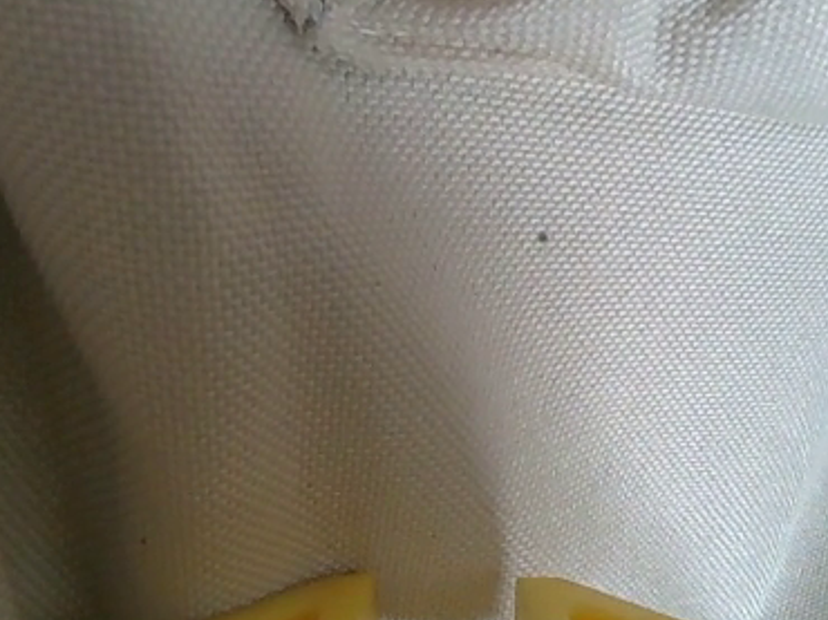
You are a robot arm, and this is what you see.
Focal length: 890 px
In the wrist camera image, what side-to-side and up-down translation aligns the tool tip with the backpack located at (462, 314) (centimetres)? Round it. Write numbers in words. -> zero centimetres to the right, three centimetres up
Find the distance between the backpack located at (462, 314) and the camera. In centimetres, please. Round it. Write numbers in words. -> nine centimetres
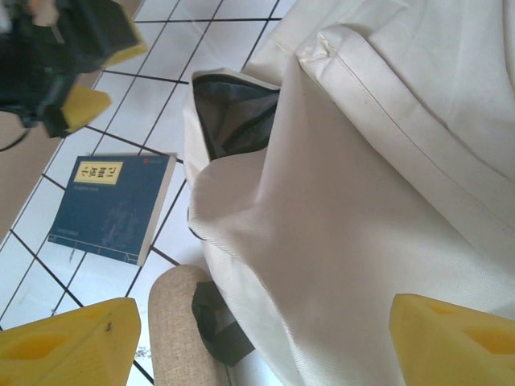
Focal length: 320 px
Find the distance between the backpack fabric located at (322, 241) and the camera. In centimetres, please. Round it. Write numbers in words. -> nineteen centimetres
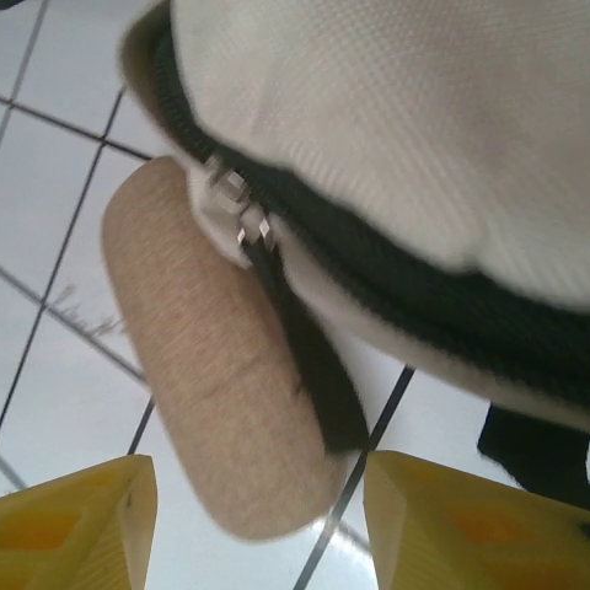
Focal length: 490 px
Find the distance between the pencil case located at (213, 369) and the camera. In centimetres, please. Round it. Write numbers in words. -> seventeen centimetres
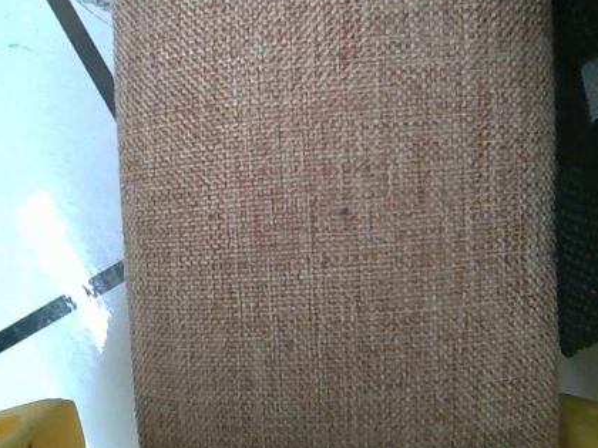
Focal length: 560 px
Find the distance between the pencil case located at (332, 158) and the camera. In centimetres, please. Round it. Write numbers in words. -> seven centimetres
